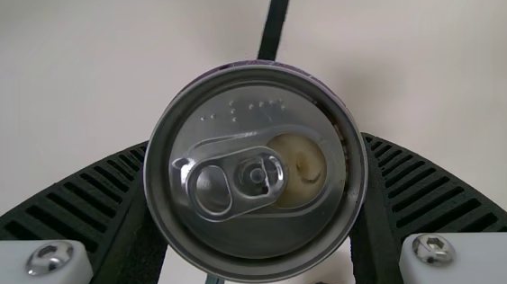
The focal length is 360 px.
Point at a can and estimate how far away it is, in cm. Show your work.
Pixel: (257, 171)
Opposite edges: (206, 271), (305, 73)
Size in the image = sqrt((305 - 206)**2 + (271 - 73)**2) = 221 px
True size ~ 5.4 cm
Depth = focal length * true size / size in the image = 360 * 5.4 / 221 = 8.8 cm
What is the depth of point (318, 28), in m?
0.370
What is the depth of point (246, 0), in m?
0.360
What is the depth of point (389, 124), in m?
0.376
